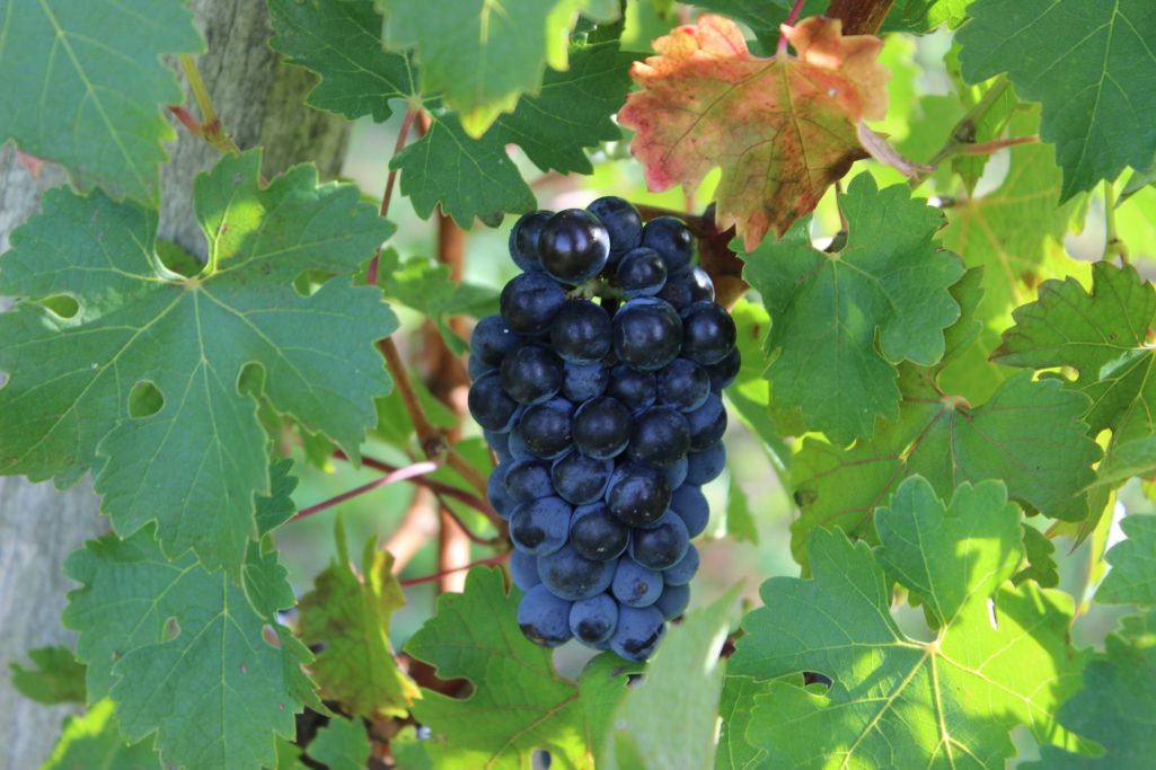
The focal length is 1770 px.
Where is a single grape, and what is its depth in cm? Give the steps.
Pixel: (574, 574)
Edge pixels: (538, 568), (611, 580)
Size in pixels = √((611 - 538)² + (580 - 568)²) = 74 px
Physical size ≈ 2.1 cm
Distance from the camera = focal length × physical size / size in pixels = 1770 × 2.1 / 74 = 50.2 cm
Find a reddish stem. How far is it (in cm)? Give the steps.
Pixel: (388, 187)
Edge pixels: (368, 282), (412, 106)
Size in pixels = √((412 - 368)² + (282 - 106)²) = 181 px
Physical size ≈ 5.4 cm
Distance from the camera = focal length × physical size / size in pixels = 1770 × 5.4 / 181 = 52.8 cm
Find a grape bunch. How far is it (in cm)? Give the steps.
Pixel: (605, 419)
Edge pixels: (601, 648), (605, 197)
Size in pixels = √((605 - 601)² + (648 - 197)²) = 451 px
Physical size ≈ 12.2 cm
Distance from the camera = focal length × physical size / size in pixels = 1770 × 12.2 / 451 = 47.9 cm
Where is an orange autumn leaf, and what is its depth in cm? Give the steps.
Pixel: (755, 117)
Edge pixels: (623, 124), (884, 100)
Size in pixels = √((884 - 623)² + (124 - 100)²) = 262 px
Physical size ≈ 7.0 cm
Distance from the camera = focal length × physical size / size in pixels = 1770 × 7.0 / 262 = 47.3 cm
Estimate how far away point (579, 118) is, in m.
0.519
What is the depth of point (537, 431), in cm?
47.4
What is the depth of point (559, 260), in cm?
46.4
